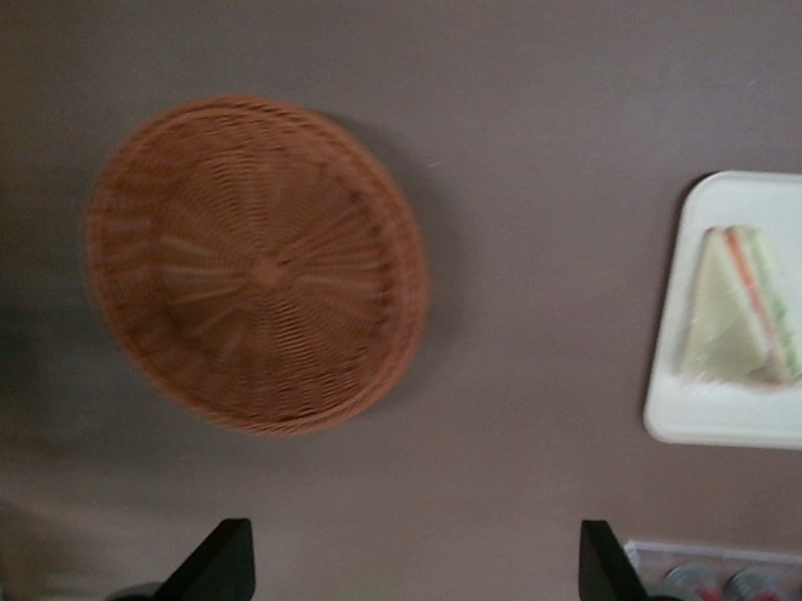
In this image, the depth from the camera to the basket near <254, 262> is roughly 51 cm.
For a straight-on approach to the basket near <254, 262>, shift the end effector 18 cm to the left and 7 cm up.
